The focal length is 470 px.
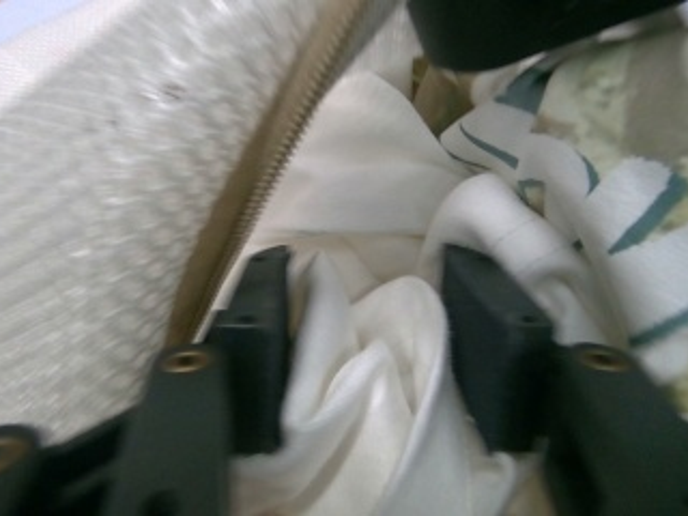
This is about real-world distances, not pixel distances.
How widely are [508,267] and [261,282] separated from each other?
0.151 feet

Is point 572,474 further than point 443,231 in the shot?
No

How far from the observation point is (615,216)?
0.082 m

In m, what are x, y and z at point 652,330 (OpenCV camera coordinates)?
(0.051, 0.012, 0.080)

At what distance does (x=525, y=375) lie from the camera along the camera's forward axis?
7.1 cm

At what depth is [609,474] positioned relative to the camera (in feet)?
0.176

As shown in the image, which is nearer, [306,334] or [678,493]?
[678,493]

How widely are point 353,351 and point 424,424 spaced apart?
17mm

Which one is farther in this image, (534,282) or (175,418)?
(534,282)

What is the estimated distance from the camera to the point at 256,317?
7.5 cm

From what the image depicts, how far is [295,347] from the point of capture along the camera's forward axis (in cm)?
8.3

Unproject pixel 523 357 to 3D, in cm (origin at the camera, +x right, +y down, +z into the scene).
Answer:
(2.6, 1.5, 7.0)

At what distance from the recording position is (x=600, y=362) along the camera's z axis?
0.228 feet

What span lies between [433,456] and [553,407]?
0.067 ft

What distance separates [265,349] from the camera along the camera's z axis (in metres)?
0.072

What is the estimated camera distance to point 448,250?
0.310 ft
